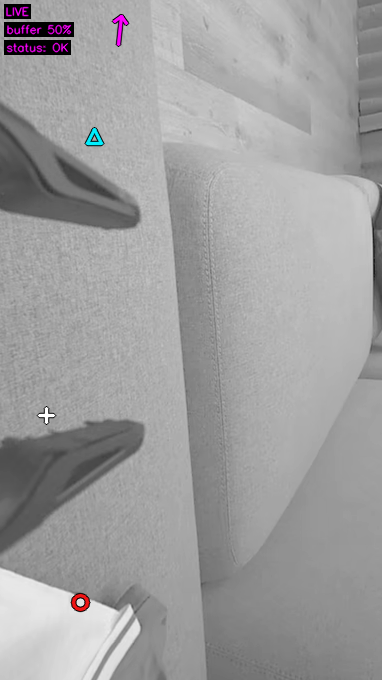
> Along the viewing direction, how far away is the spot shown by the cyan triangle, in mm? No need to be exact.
290
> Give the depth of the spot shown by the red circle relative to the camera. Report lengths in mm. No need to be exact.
241
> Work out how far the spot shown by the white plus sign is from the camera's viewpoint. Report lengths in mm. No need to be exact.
254
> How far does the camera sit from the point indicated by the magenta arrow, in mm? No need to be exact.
323
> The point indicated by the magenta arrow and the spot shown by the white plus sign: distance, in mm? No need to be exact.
273
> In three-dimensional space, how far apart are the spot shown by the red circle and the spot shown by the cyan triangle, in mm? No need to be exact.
258
